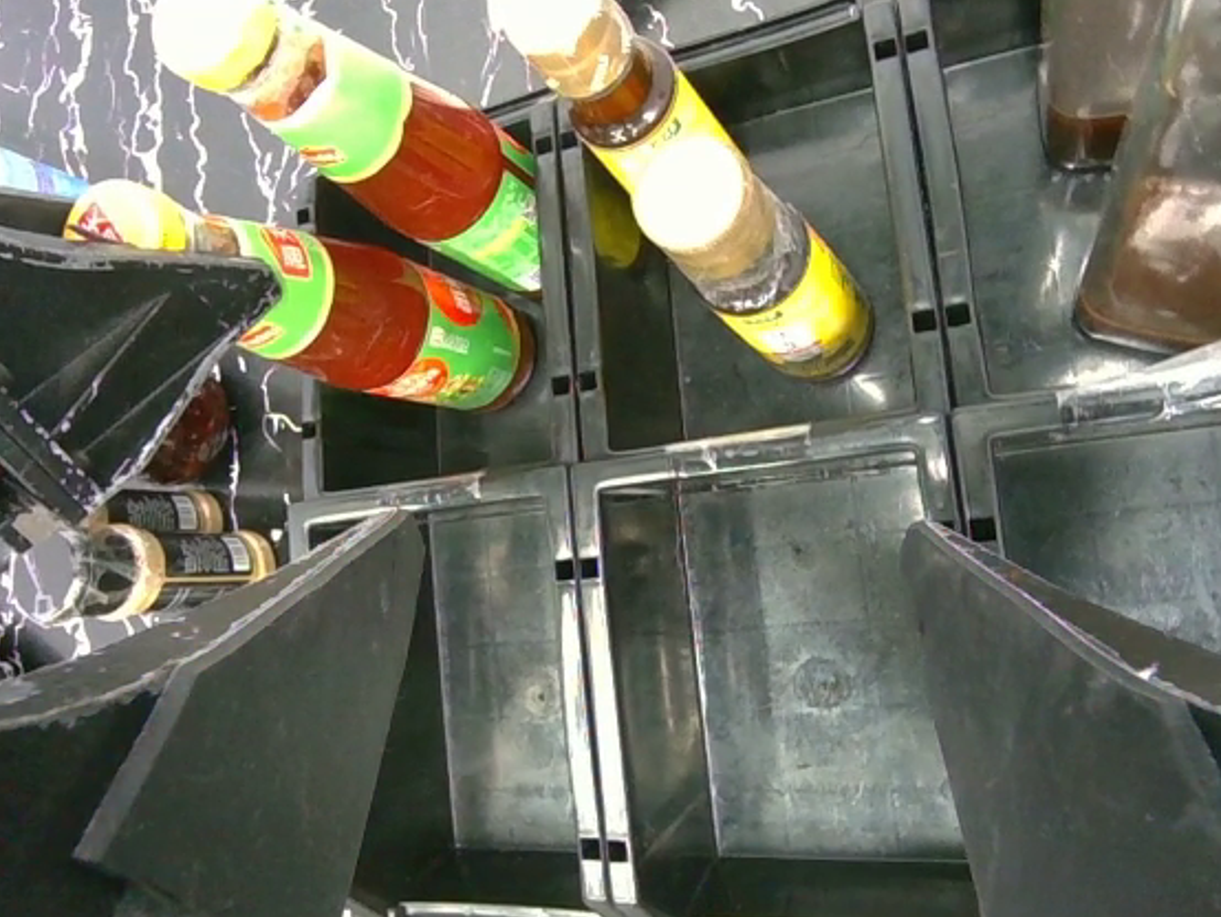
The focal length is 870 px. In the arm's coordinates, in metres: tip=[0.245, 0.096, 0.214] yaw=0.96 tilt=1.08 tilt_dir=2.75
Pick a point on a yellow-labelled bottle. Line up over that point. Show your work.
Yellow-labelled bottle: pixel (743, 245)
Where the gripper would land: (855, 562)
Error right in the image ~ 0.001 m
Error up in the image ~ 0.074 m
Image right, in the arm's axes = (cos(yaw), sin(yaw)) = (cos(0.96), sin(0.96)) = (0.574, 0.819)
Image up, in the arm's axes = (-sin(yaw), cos(yaw)) = (-0.819, 0.574)
Move = error right * image right + error up * image up = 0.001 * (0.574, 0.819) + 0.074 * (-0.819, 0.574) = (-0.060, 0.043) m
New position = tip + move = (0.245, 0.096) + (-0.060, 0.043) = (0.185, 0.139) m
Length of the move = sqrt((-0.060)**2 + 0.043**2) = 0.074 m
Already lined up (within 0.02 m)? 0.074 >= 0.02, so no
